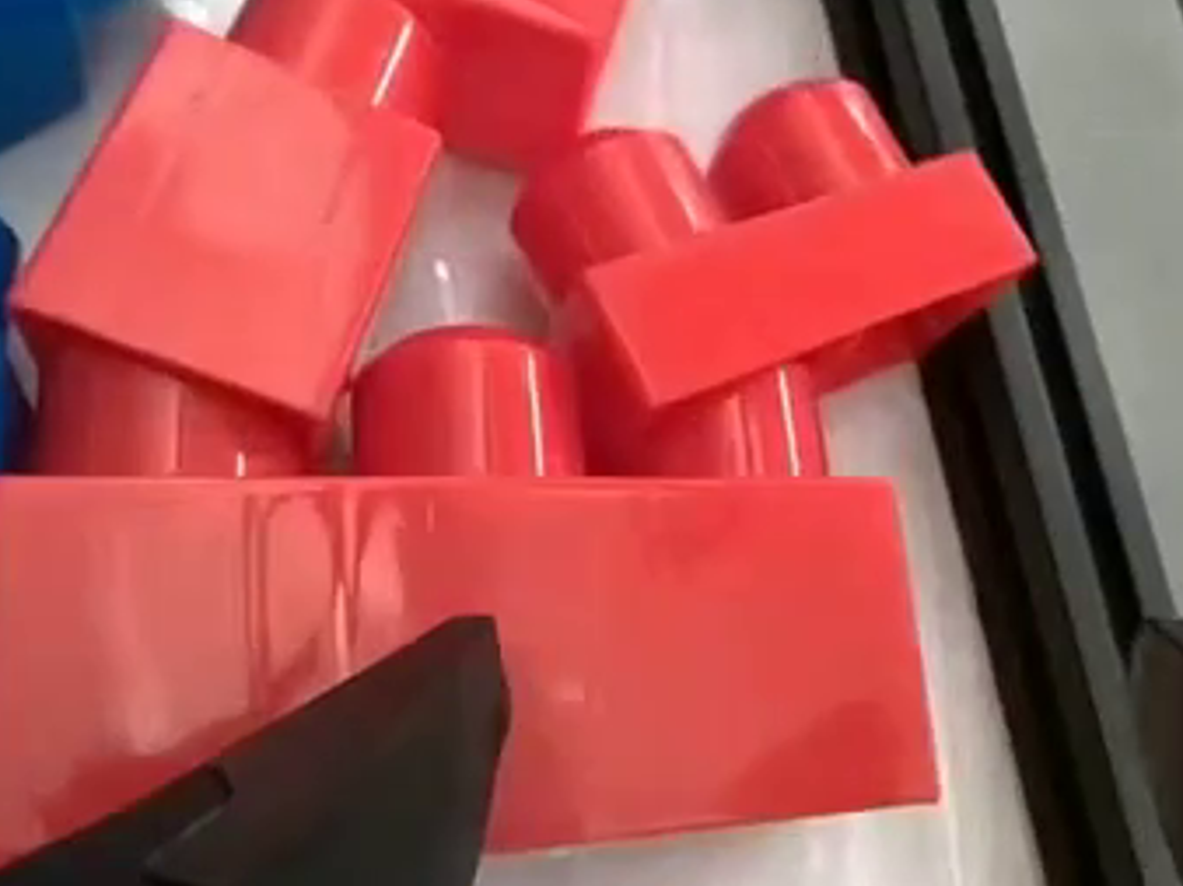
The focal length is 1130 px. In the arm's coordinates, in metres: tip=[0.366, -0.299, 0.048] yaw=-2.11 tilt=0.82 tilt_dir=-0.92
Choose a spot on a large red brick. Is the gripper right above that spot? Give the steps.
Large red brick: pixel (663, 667)
Spot straight below the gripper: (718, 718)
Gap right in the image ≈ -0.007 m
Gap up in the image ≈ 0.005 m
Image right, in the arm's axes = (cos(yaw), sin(yaw)) = (cos(-2.11), sin(-2.11)) = (-0.513, -0.858)
Image up, in the arm's axes = (-sin(yaw), cos(yaw)) = (0.858, -0.513)
Move = gap right × image right + gap up × image up = -0.007 × (-0.513, -0.858) + 0.005 × (0.858, -0.513) = (0.008, 0.003) m
Goal = tip + move = (0.366, -0.299) + (0.008, 0.003) = (0.374, -0.296) m
Length of the move = √(0.008² + 0.003²) = 0.009 m
Lined up (within 0.02 m)? 0.009 < 0.02, so yes
